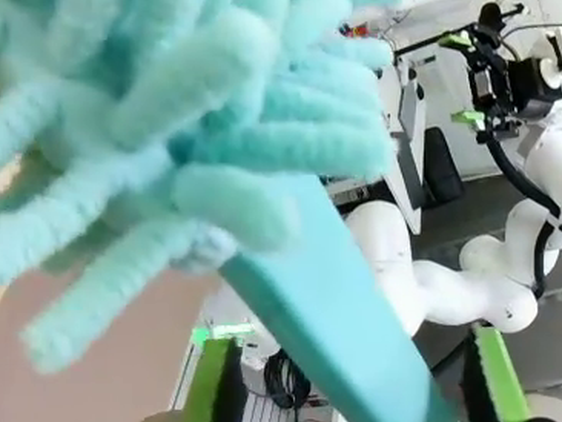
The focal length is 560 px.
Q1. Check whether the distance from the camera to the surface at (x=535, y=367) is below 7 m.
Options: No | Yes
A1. Yes

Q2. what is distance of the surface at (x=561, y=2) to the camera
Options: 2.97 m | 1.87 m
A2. 2.97 m

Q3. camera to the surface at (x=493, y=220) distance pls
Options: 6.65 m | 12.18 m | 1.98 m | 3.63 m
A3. 3.63 m

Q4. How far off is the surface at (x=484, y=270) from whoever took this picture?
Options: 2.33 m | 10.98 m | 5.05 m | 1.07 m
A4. 1.07 m

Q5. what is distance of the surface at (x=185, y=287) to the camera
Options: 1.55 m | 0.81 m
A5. 0.81 m

